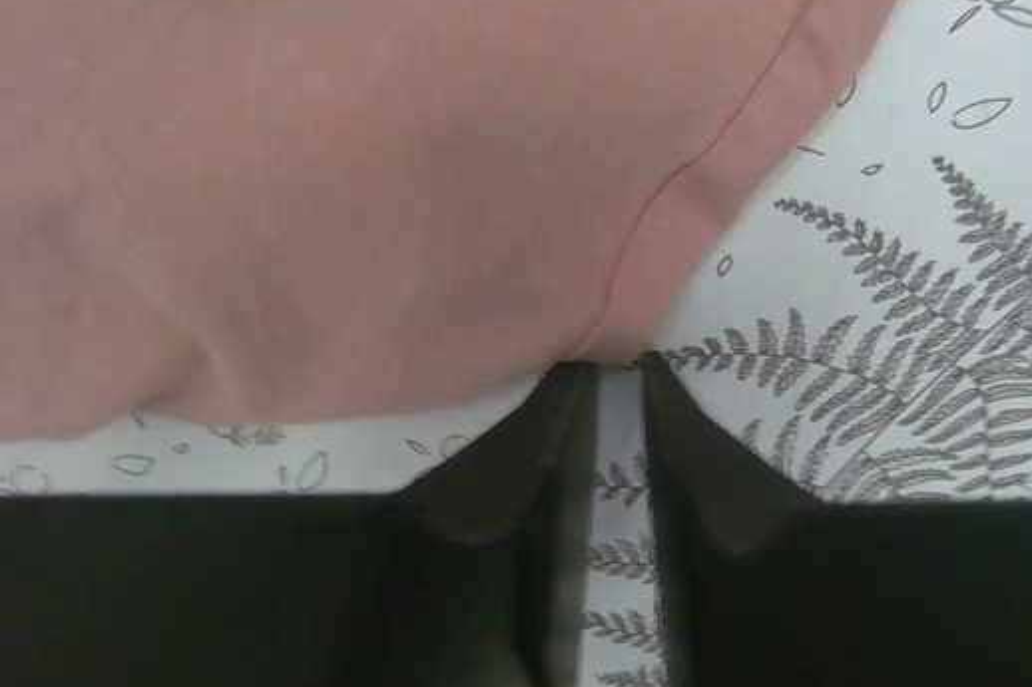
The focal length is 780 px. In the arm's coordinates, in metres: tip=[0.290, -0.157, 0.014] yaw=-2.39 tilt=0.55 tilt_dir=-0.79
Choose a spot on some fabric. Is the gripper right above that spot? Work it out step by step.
Fabric: pixel (401, 82)
Spot straight below the gripper: (614, 364)
Error right in the picture ~ -0.034 m
Error up in the picture ~ 0.053 m
Picture right, in the arm's axes = (cos(yaw), sin(yaw)) = (cos(-2.39), sin(-2.39)) = (-0.731, -0.683)
Picture up, in the arm's axes = (-sin(yaw), cos(yaw)) = (0.683, -0.731)
Move = error right * picture right + error up * picture up = -0.034 * (-0.731, -0.683) + 0.053 * (0.683, -0.731) = (0.061, -0.016) m
Goal = tip + move = (0.290, -0.157) + (0.061, -0.016) = (0.351, -0.173) m
Length of the move = sqrt(0.061**2 + (-0.016)**2) = 0.063 m
Lined up (within 0.02 m)? 0.063 >= 0.02, so no
